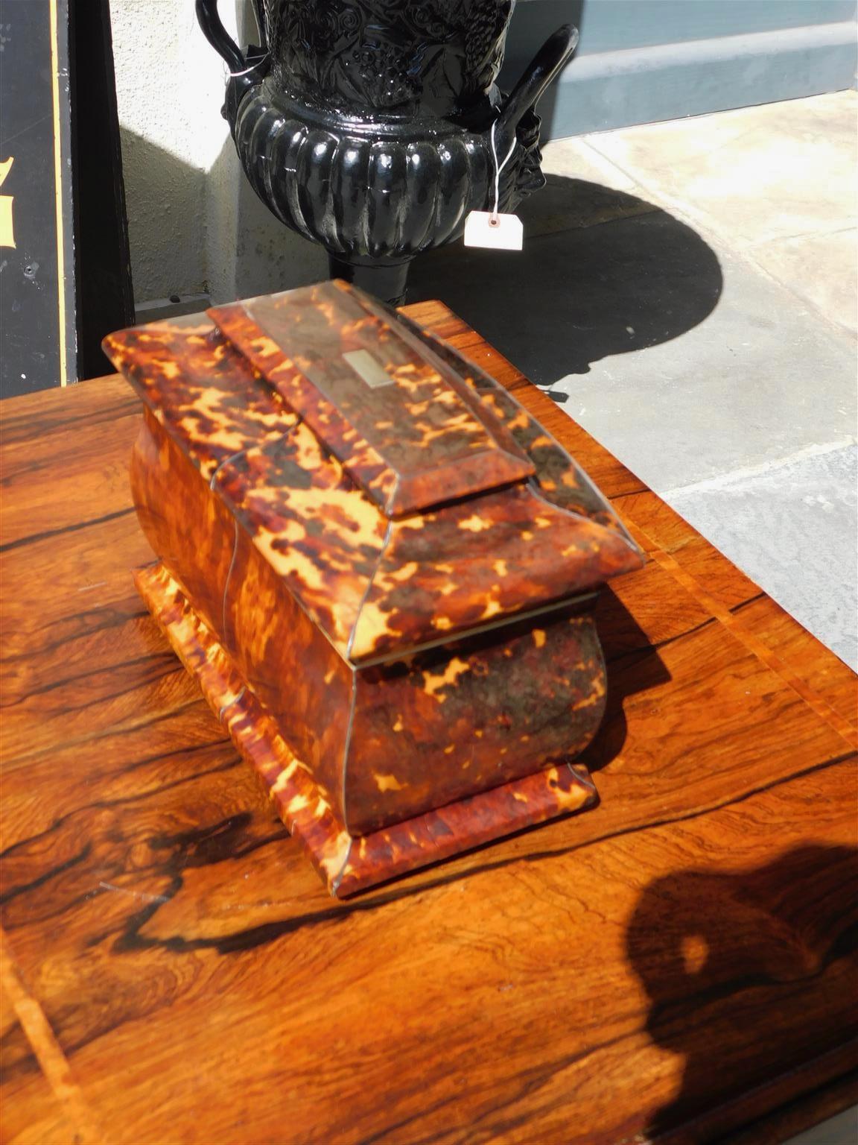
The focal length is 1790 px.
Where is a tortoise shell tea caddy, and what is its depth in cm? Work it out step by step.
Position in the image: (371, 575)
Endpoints: (229, 305), (508, 831)
Apparent size = √((508 − 229)² + (831 − 305)²) = 595 px
True size ≈ 21.1 cm
Distance = focal length × true size / apparent size = 1790 × 21.1 / 595 = 63.5 cm
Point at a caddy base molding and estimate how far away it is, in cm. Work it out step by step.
Position in the image: (309, 798)
Endpoints: (134, 578), (480, 843)
Apparent size = √((480 − 134)² + (843 − 578)²) = 436 px
True size ≈ 16.1 cm
Distance = focal length × true size / apparent size = 1790 × 16.1 / 436 = 66.1 cm
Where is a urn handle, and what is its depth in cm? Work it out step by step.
Position in the image: (535, 79)
Endpoints: (500, 138), (576, 27)
Apparent size = √((576 − 500)² + (138 − 27)²) = 135 px
True size ≈ 7.9 cm
Distance = focal length × true size / apparent size = 1790 × 7.9 / 135 = 104.7 cm
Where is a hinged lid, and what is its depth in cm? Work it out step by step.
Position in the image: (347, 515)
Endpoints: (104, 346), (585, 593)
Apparent size = √((585 − 104)² + (593 − 346)²) = 541 px
True size ≈ 18.5 cm
Distance = focal length × true size / apparent size = 1790 × 18.5 / 541 = 61.2 cm
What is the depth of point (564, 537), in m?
0.610
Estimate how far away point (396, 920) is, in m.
0.639
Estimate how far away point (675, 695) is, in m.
0.729
